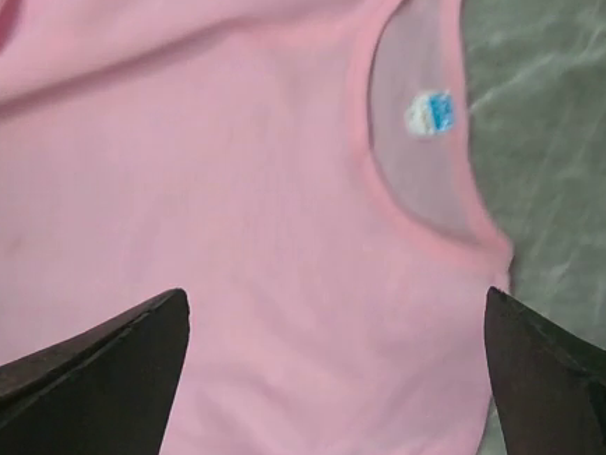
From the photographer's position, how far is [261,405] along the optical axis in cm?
33.2

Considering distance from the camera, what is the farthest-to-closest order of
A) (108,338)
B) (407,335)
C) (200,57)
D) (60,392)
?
(200,57) → (407,335) → (108,338) → (60,392)

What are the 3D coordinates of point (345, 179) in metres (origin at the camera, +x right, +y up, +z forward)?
(0.026, 0.029, 0.330)

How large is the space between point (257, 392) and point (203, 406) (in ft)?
0.114

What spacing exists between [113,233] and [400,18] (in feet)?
0.718

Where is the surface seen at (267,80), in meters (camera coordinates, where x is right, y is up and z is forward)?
(-0.021, 0.090, 0.339)

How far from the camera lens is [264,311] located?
0.334m

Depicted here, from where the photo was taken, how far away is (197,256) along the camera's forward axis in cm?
34.1

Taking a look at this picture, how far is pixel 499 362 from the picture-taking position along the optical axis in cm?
12.9

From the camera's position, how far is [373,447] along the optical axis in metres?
0.321

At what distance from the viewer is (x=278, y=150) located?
1.104 feet

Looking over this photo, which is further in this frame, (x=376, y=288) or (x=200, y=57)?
(x=200, y=57)

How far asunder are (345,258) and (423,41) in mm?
139

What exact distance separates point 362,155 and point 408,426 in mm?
163

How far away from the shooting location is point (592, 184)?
308 mm

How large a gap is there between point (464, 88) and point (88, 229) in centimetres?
24.5

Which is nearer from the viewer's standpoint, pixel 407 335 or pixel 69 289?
pixel 407 335

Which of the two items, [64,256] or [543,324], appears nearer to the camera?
[543,324]

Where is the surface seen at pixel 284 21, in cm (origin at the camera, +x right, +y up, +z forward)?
(-1.1, 12.6, 33.9)

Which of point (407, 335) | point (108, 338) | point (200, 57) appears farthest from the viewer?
point (200, 57)

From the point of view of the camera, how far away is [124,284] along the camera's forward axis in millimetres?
348

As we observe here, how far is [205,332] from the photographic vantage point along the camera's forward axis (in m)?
0.339

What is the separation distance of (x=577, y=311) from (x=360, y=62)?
0.196 meters
